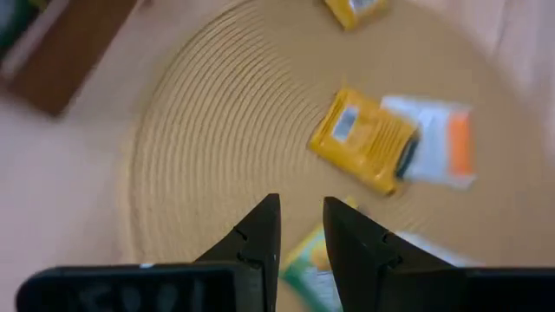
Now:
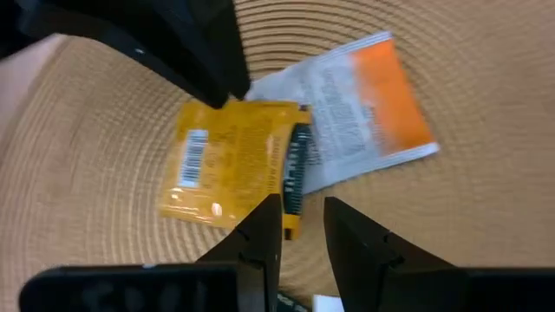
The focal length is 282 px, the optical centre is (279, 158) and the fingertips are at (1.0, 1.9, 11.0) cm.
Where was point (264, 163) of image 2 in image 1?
[390, 147]
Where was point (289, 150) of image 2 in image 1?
[405, 147]
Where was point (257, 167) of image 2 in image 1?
[385, 148]
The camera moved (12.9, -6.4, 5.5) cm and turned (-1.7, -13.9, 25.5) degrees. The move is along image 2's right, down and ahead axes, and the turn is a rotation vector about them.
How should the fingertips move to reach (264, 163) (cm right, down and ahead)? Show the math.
Match in image 1: (390, 147)
Lens distortion: small
With the camera's turn undone = (390, 147) rotated by (1.7, 13.9, -25.5) degrees = (457, 67)
Disparity in x = 457 − 264 = 193 px
Pixels from centre = 457 − 279 = 178 px
Depth = (focal length × move right − pixels from centre × move ahead) ÷ disparity = (282 × 12.9 − 178 × 5.5) ÷ 193 = (3637.8 − 979) ÷ 193 = 2658.8 ÷ 193 = 13.8 cm
Right of the camera = (x − centre x) × depth ÷ focal length = (264 − 279) × 13.8 ÷ 282 = -0.7 cm
Down from the camera = (y − centre y) × depth ÷ focal length = (163 − 158) × 13.8 ÷ 282 = 0.2 cm
Offset = (right, down, depth) − fingertips = (-0.7, 0.2, 13.8) − (1.0, 1.9, 11.0) = (-1.7, -1.7, 2.8) cm
Would closing now pinch that exact spot? no
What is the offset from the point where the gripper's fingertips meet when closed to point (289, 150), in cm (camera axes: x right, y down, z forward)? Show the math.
Match in image 1: (405, 147)
Lens distortion: small
With the camera's turn undone = (405, 147) rotated by (1.7, 13.9, -25.5) degrees = (475, 58)
Disparity in x = 475 − 289 = 186 px
Pixels from centre = 475 − 279 = 196 px
Depth = (focal length × move right − pixels from centre × move ahead) ÷ disparity = (282 × 12.9 − 196 × 5.5) ÷ 186 = (3637.8 − 1078) ÷ 186 = 2559.8 ÷ 186 = 13.8 cm
Right of the camera = (x − centre x) × depth ÷ focal length = (289 − 279) × 13.8 ÷ 282 = 0.5 cm
Down from the camera = (y − centre y) × depth ÷ focal length = (150 − 158) × 13.8 ÷ 282 = -0.4 cm
Offset = (right, down, depth) − fingertips = (0.5, -0.4, 13.8) − (1.0, 1.9, 11.0) = (-0.5, -2.3, 2.8) cm
Would closing now pinch that exact spot? no
